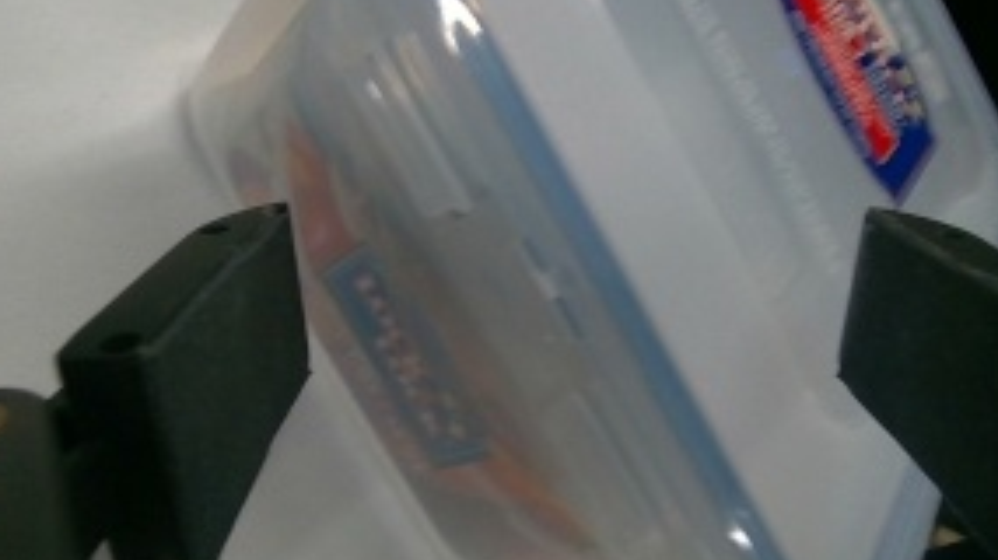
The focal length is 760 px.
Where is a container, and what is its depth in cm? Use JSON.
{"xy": [604, 71], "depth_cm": 9.4}
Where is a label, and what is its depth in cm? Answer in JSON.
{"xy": [849, 36], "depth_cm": 15.2}
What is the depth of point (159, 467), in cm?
7.2
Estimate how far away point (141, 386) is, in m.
0.07
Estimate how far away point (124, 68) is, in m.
0.12
